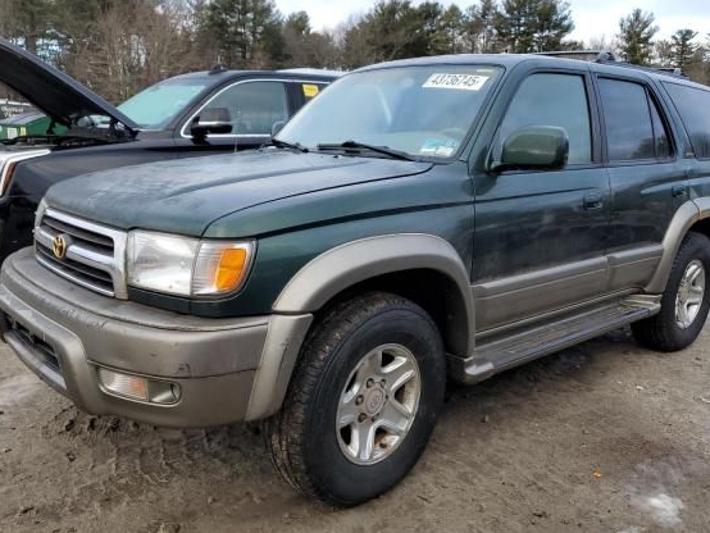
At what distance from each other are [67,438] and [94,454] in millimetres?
230

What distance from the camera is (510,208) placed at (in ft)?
10.1

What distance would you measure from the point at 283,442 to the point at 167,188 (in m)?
1.08

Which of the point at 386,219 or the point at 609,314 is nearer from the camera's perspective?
the point at 386,219

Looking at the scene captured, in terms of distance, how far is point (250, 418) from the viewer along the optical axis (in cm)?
226

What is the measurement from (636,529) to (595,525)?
0.16 metres

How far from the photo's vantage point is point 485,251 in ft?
9.83

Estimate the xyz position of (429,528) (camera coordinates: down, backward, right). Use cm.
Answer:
(105, -256, 30)

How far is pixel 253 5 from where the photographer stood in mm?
47342

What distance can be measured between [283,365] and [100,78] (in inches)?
1094

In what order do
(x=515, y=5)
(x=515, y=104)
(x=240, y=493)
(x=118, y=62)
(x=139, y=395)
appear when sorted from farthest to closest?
(x=515, y=5) → (x=118, y=62) → (x=515, y=104) → (x=240, y=493) → (x=139, y=395)

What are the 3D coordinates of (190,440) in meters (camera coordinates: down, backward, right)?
(0.86, -3.19, -0.82)

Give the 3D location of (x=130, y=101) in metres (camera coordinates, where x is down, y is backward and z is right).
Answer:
(-1.64, -6.46, -2.24)

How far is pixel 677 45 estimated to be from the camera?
64485 mm

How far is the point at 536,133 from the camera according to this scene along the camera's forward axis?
2.92 m

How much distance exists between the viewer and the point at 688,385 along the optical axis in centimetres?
418

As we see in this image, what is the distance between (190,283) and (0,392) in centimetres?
216

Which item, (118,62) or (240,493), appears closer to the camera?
(240,493)

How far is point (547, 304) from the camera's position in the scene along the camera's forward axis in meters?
3.44

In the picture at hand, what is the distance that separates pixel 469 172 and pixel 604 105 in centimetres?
142

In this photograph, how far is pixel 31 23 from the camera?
40.2m

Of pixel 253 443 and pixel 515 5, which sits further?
pixel 515 5

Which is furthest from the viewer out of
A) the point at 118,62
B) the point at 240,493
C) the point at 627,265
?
the point at 118,62
